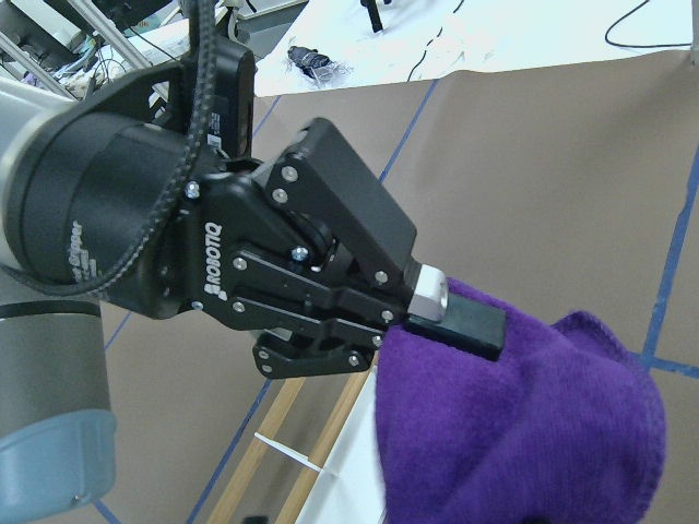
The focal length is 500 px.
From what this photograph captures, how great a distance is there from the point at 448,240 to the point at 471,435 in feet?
1.605

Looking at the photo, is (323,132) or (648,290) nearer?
(323,132)

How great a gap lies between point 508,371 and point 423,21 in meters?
1.150

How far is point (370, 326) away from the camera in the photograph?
0.190m

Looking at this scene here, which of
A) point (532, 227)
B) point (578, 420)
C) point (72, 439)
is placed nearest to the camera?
point (578, 420)

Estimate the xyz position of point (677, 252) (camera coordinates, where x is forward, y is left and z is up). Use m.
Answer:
(0.480, -0.312, 0.007)

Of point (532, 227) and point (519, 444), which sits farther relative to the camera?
point (532, 227)

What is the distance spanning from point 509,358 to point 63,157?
0.172 meters

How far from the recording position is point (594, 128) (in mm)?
612

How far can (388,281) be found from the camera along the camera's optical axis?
0.580 ft

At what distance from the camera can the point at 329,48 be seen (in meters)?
1.311

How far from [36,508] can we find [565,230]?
1.710 ft

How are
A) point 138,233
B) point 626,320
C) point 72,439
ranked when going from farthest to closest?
point 626,320 → point 72,439 → point 138,233

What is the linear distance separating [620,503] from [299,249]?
0.418 ft

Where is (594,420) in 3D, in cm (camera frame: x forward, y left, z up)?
(15.0, -7.3, -4.8)

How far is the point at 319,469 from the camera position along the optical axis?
16.98 inches

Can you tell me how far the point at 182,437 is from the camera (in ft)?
2.237

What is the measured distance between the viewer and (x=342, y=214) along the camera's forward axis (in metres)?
0.164

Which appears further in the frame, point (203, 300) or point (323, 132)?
point (203, 300)

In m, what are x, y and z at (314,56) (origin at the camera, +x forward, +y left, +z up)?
(1.261, 0.092, 0.510)

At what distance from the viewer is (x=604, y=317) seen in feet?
1.581

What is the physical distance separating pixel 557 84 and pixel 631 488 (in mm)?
649

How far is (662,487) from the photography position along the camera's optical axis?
1.269 feet
